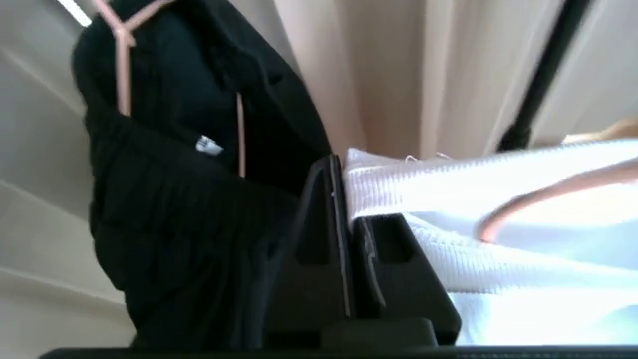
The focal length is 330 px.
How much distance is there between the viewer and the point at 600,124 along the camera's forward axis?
91.4cm

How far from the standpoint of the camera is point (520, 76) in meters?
0.682

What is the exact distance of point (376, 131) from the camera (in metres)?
0.726
